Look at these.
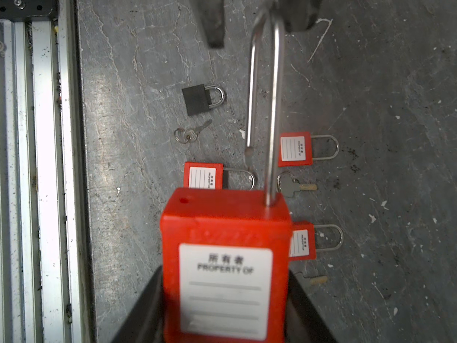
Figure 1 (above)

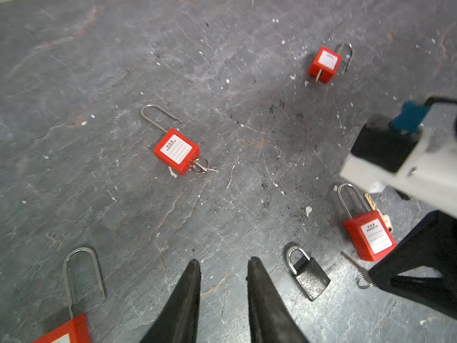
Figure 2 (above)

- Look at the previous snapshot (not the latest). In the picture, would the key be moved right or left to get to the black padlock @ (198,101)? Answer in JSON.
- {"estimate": "left"}
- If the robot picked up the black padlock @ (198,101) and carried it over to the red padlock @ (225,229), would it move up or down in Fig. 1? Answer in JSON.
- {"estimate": "down"}
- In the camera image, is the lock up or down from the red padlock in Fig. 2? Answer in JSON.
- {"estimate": "down"}
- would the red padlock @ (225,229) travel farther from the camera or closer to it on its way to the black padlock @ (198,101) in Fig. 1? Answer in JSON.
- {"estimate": "farther"}
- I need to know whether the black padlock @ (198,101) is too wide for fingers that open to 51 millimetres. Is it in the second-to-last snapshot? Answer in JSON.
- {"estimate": false}
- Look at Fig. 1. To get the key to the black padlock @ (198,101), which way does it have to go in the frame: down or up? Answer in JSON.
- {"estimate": "up"}
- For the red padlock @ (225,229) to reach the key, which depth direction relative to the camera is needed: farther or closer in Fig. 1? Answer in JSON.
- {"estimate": "farther"}
